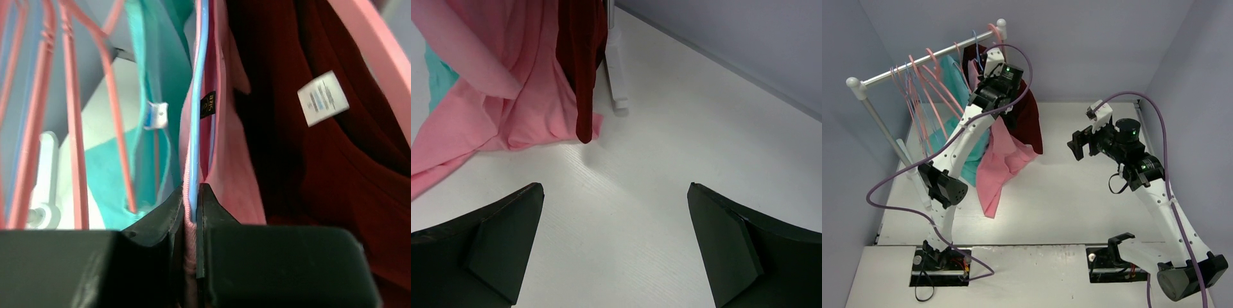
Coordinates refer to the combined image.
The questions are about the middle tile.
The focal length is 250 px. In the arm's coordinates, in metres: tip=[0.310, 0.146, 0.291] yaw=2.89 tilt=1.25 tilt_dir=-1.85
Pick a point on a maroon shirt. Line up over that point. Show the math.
Maroon shirt: at (581, 64)
Going straight down, the gripper lands at: (604, 232)
Offset right in the image ≈ -0.032 m
Offset up in the image ≈ 0.166 m
Image right, in the arm's axes = (cos(yaw), sin(yaw)) = (cos(2.89), sin(2.89)) = (-0.969, 0.249)
Image up, in the arm's axes = (-sin(yaw), cos(yaw)) = (-0.249, -0.969)
Move = offset right * image right + offset up * image up = -0.032 * (-0.969, 0.249) + 0.166 * (-0.249, -0.969) = (-0.010, -0.169) m
Target = tip + move = (0.310, 0.146) + (-0.010, -0.169) = (0.300, -0.023) m
Distance to move = sqrt((-0.010)^2 + (-0.169)^2) = 0.169 m
Lined up before the move (within 0.02 m)? 0.169 >= 0.02, so no
